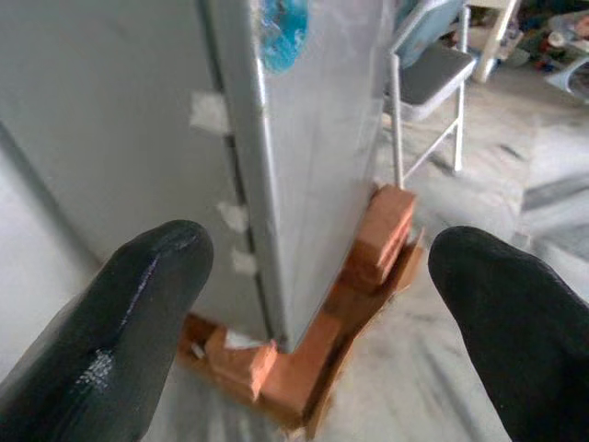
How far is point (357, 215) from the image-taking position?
801mm

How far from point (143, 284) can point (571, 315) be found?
0.073 m

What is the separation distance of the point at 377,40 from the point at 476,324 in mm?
575

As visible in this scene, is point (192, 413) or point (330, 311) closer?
point (192, 413)

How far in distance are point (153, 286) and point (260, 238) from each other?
13.75 inches

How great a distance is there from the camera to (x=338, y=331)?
2.669 feet

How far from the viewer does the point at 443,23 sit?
3.037 feet

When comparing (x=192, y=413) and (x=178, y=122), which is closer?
(x=178, y=122)

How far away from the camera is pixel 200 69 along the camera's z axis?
29.2 cm

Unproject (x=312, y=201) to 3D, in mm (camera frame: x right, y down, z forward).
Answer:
(19, -24, 484)

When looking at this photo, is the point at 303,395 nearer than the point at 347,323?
Yes

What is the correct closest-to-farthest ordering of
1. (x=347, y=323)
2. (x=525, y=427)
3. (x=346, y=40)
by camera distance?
1. (x=525, y=427)
2. (x=346, y=40)
3. (x=347, y=323)

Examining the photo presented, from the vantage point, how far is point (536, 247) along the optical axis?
1035 millimetres

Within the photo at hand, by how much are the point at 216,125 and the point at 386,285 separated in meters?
0.675

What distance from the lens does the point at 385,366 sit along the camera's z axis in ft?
2.677

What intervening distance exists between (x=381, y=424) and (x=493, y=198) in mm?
787

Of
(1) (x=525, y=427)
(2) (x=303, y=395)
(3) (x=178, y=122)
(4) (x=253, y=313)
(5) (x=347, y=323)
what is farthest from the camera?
(5) (x=347, y=323)

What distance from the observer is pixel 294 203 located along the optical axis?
0.435 m

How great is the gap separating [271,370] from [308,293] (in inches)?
9.71

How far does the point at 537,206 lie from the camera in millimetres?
1147

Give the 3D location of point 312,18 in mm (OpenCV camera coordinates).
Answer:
(14, -182, 338)

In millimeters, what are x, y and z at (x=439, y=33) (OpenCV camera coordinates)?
(375, -493, 985)

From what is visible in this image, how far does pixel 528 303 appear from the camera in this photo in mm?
68
